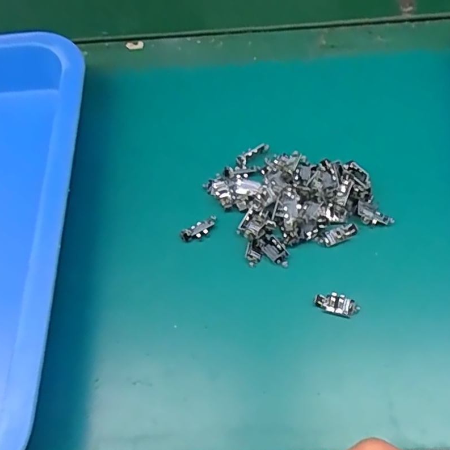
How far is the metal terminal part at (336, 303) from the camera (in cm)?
27.5
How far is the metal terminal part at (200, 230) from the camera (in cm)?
30.4
